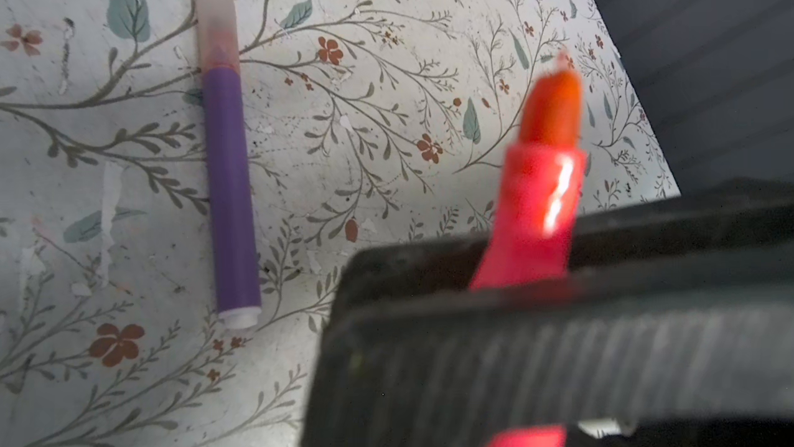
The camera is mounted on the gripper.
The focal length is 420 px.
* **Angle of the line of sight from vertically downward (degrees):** 40°
